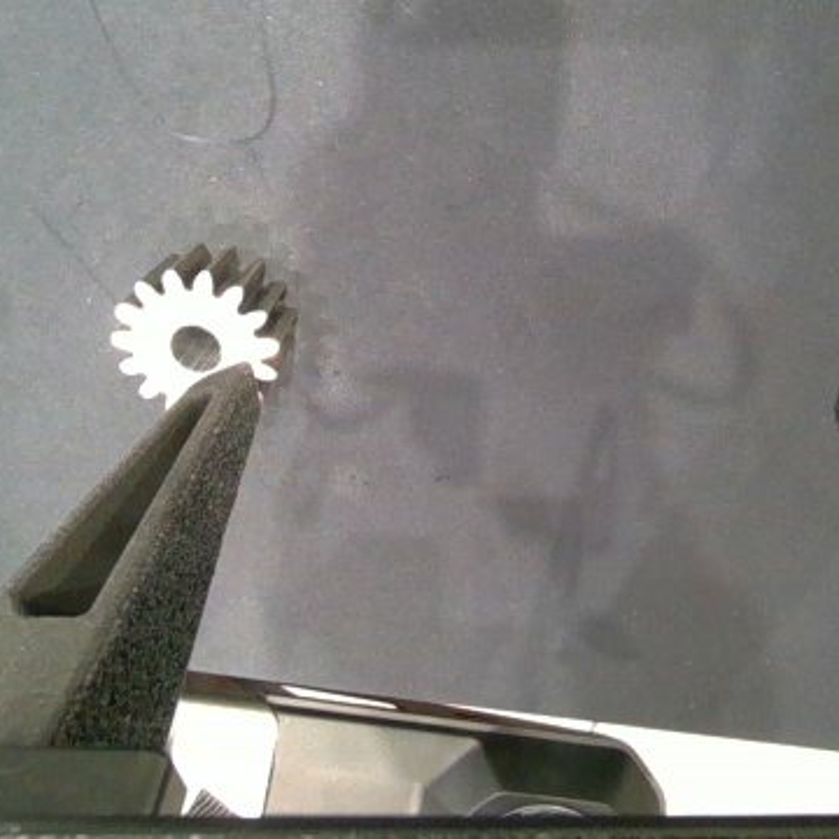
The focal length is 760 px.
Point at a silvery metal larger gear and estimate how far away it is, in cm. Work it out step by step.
Pixel: (206, 318)
Edges: (114, 345), (281, 302)
Size in pixels = sqrt((281 - 114)^2 + (345 - 302)^2) = 172 px
Real size: about 5.2 cm
Distance = focal length * real size / size in pixels = 760 * 5.2 / 172 = 23.0 cm
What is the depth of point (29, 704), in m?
0.068
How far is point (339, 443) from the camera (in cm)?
28.5
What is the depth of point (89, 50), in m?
0.221
